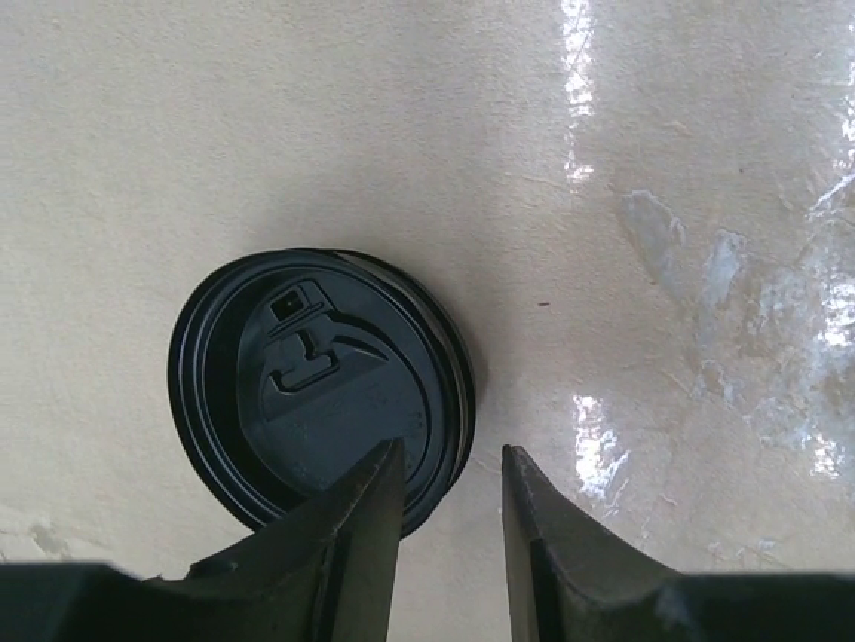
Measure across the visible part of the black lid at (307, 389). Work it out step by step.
Real size ≈ 9.2 cm
Edge pixels: (170, 383), (474, 397)
Size in the image = sqrt((474 - 170)^2 + (397 - 383)^2) = 304 px
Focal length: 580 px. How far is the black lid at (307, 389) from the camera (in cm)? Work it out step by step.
Distance from the camera = focal length * real size / size in the image = 580 * 9.2 / 304 = 17.6 cm
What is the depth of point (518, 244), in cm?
17.2
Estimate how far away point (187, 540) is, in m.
0.24
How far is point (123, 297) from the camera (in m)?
0.21
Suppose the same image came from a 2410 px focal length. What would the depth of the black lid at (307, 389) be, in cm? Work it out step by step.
Distance from the camera = focal length * real size / size in the image = 2410 * 9.2 / 304 = 72.9 cm
